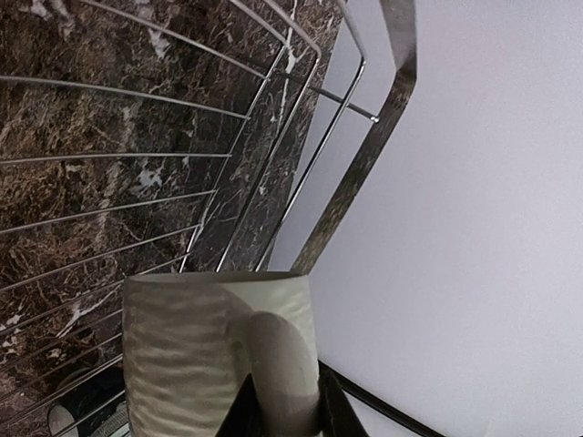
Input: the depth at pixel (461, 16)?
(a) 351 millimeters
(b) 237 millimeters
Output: (b)
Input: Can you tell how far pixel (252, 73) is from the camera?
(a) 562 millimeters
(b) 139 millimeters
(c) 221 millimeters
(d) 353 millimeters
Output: (c)
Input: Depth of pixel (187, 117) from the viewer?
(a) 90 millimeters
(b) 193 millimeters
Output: (b)
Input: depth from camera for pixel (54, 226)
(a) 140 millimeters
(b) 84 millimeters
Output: (a)
